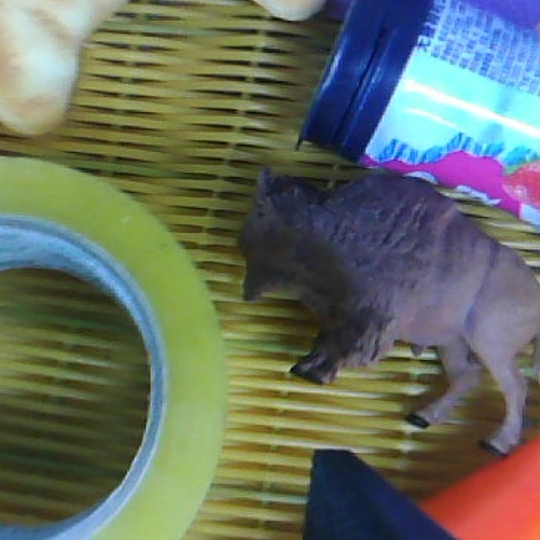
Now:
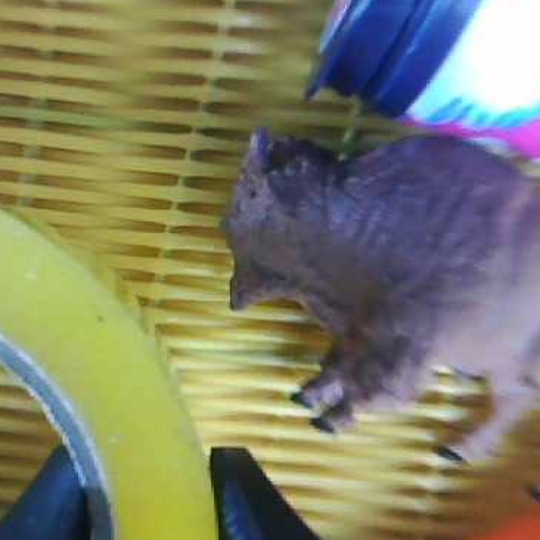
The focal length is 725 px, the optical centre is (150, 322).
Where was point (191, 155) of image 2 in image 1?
[216, 195]
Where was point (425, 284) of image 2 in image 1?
[380, 266]
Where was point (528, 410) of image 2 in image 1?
[477, 389]
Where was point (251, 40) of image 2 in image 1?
[261, 120]
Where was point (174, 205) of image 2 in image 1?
[204, 230]
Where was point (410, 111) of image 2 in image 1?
[365, 152]
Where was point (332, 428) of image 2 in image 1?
[321, 382]
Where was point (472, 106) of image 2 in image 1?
[405, 145]
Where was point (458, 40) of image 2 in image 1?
[389, 101]
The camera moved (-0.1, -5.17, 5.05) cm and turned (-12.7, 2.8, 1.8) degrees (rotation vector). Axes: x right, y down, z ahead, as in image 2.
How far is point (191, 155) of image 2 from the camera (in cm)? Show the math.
In image 1: (216, 195)
Lens distortion: small
With the camera's turn undone = (216, 195) rotated by (12.7, -2.8, -1.8) degrees = (177, 19)
Disparity in y = 19 - 155 = -136 px
Pixels from centre = 19 - 322 = -303 px
Depth = (focal length * move down - pixels from centre * move ahead) / disparity = (725 * (-5.17) - (-303) * 5.05) / (-136) = (-3748.25 - (-1530.15)) / (-136) = -2218.1 / (-136) = 16.3 cm
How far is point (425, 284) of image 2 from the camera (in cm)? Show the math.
In image 1: (380, 266)
Lens distortion: small
With the camera's turn undone = (380, 266) rotated by (12.7, -2.8, -1.8) degrees = (346, 94)
Disparity in y = 94 - 284 = -190 px
Pixels from centre = 94 - 322 = -228 px
Depth = (focal length * move down - pixels from centre * move ahead) / disparity = (725 * (-5.17) - (-228) * 5.05) / (-190) = (-3748.25 - (-1151.4)) / (-190) = -2596.85 / (-190) = 13.7 cm
